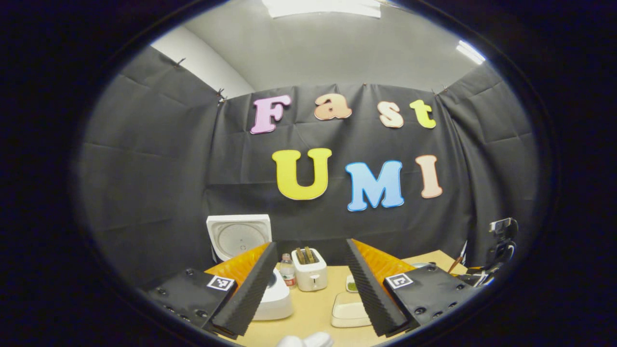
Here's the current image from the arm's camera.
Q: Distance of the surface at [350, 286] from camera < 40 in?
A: yes
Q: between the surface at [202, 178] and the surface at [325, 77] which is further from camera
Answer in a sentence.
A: Looking at the surface at [202, 178] and the surface at [325, 77], the one further back is the surface at [325, 77].
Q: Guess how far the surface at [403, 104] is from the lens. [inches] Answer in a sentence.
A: By my estimate, the surface at [403, 104] is 33.3 in from the camera.
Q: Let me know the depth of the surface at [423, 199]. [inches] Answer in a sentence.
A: Looking through the camera, the surface at [423, 199] is about 28.2 in away.
